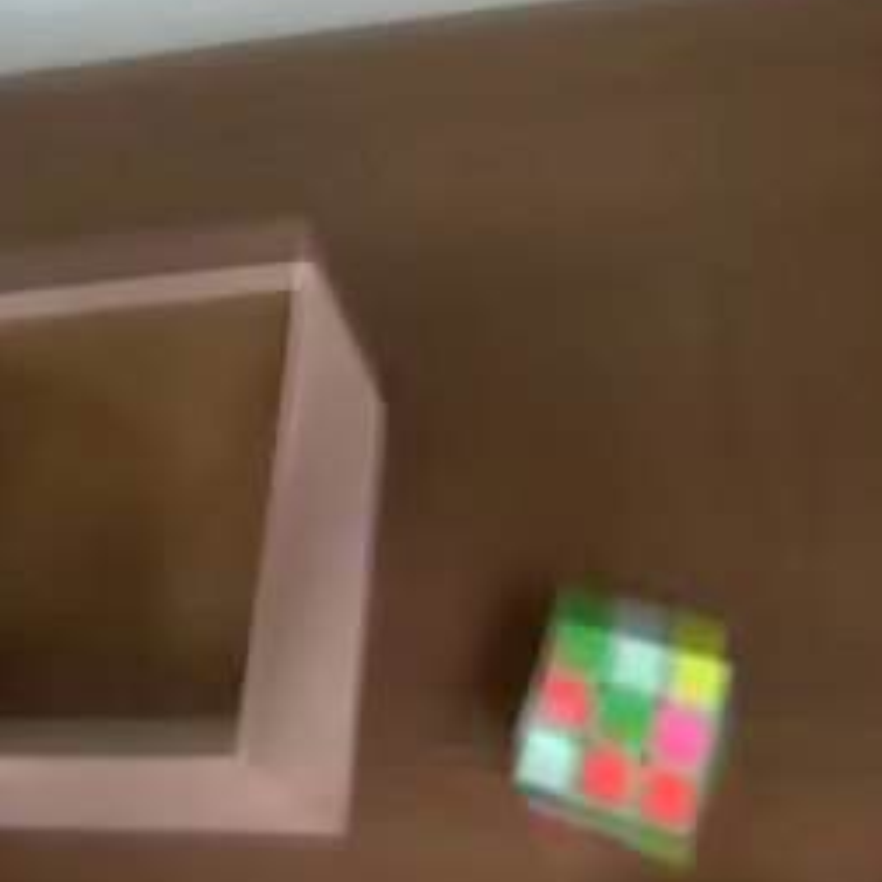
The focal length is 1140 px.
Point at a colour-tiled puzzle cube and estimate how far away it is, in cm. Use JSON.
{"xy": [621, 729], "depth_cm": 35.3}
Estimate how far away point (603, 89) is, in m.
0.549
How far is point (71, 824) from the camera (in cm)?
43.3
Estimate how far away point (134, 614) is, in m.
0.475
